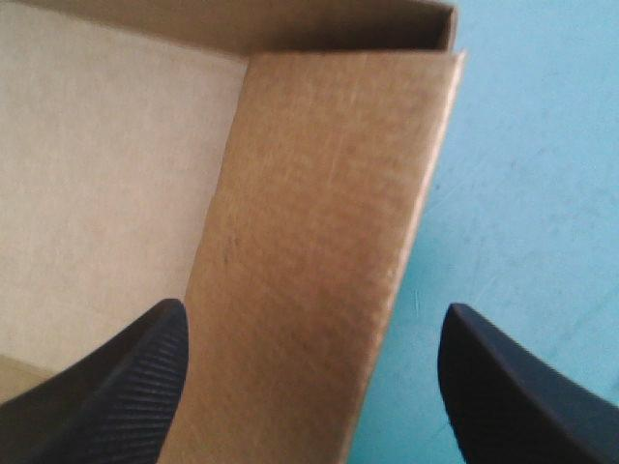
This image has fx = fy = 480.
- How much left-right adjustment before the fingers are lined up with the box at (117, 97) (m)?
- 0.092 m left
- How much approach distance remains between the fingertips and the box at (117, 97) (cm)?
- about 12.8 cm
